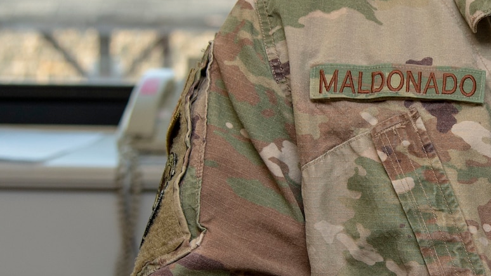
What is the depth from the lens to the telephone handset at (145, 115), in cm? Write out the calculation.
Edges: (160, 68), (139, 150)
Actual size across the line of sight ≈ 15.5 cm
Size in the image = √((160 − 139)² + (150 − 68)²) = 85 px
Focal length ≈ 1110 px
Distance = focal length × actual size / size in the image = 1110 × 15.5 / 85 = 202.4 cm
